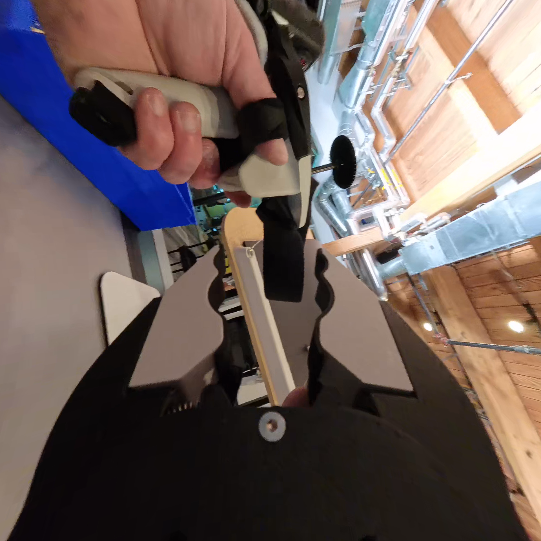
Input: does the spot at (91, 22) sit closer to the lens than the spot at (360, 221) does
Output: Yes.
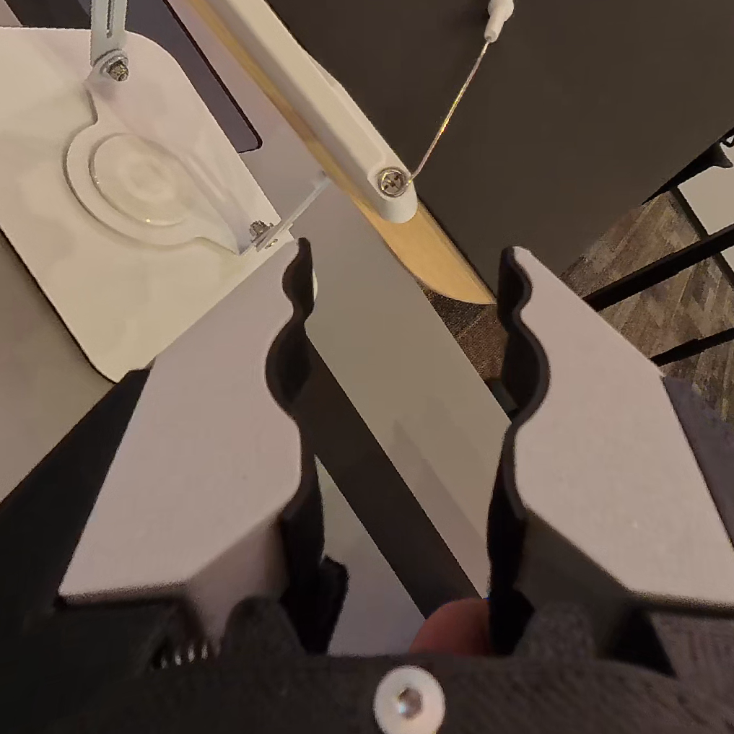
Input: does the spot at (167, 125) sit closer to the lens than the spot at (3, 430) does
Output: No.
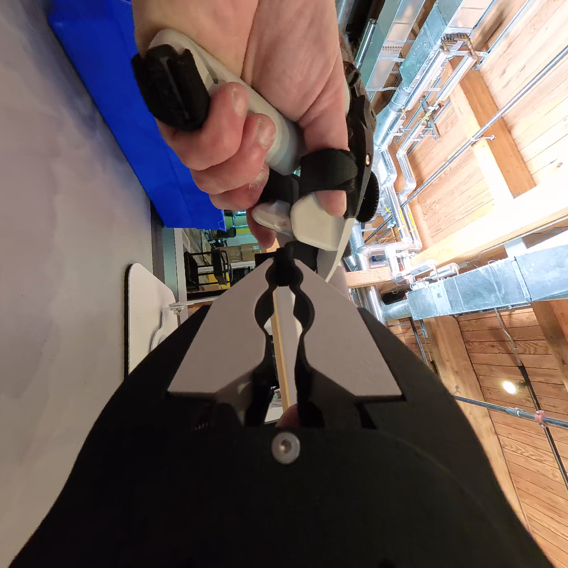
Input: does the spot at (11, 262) sit closer to the lens than the spot at (567, 479) does
Output: Yes.
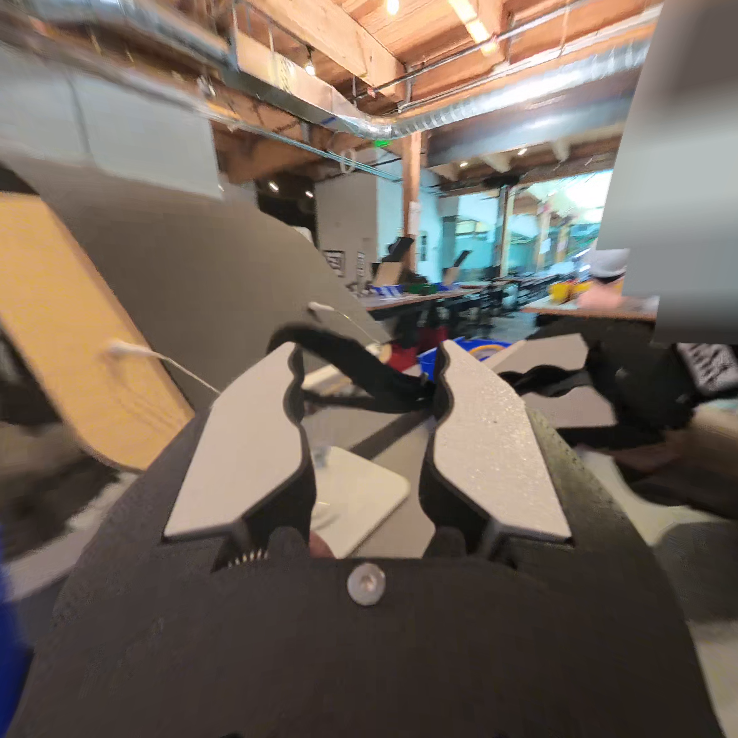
Input: does the spot at (398, 117) sit closer to the lens than the spot at (54, 128) does
Output: No.
